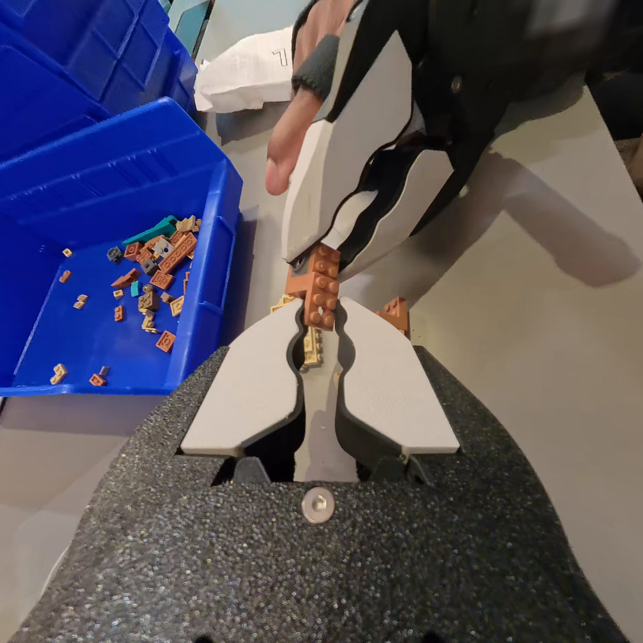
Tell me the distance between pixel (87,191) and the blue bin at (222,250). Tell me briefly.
Around 0.179 m, point to point.
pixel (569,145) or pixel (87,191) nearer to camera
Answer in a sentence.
Pretty sure it's pixel (569,145).
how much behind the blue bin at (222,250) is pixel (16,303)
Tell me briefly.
Just about 0.085 m.
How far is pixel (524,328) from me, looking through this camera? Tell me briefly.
Approximately 0.169 m.
